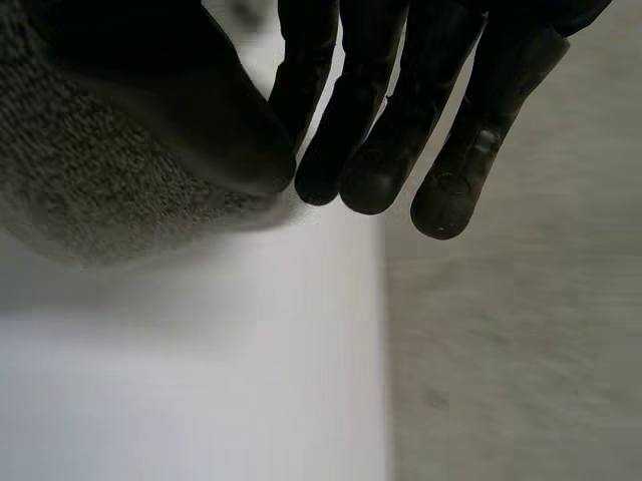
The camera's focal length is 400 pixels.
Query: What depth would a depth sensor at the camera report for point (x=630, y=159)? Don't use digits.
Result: five hundred fifty-three millimetres
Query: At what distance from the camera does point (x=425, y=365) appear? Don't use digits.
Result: five hundred eighty-one millimetres
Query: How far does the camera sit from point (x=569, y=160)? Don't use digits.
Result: five hundred ninety millimetres
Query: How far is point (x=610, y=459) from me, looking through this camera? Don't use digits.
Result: four hundred fifty-three millimetres
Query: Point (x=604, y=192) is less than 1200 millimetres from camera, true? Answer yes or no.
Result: yes
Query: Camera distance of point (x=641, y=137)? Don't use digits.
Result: five hundred fifty-seven millimetres
